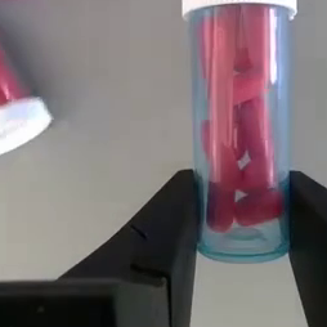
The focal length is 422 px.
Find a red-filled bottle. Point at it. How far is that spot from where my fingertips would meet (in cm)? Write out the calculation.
Where the fingertips would meet: pixel (251, 194), depth ≈ 10.9 cm
Red-filled bottle: pixel (238, 113), depth ≈ 9.1 cm
Ahead = object depth - fingertip depth = 9.1 - 10.9 = -1.8 cm
Right of the fingertips ≈ -0.4 cm
Down from the fingertips ≈ -2.0 cm
Total distance = sqrt(ahead^2 + right^2 + down^2) = sqrt((-1.8)^2 + (-0.4)^2 + (-2.0)^2) = 2.7 cm
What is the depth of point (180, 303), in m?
0.076
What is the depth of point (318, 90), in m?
0.138
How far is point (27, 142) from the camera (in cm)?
14.2
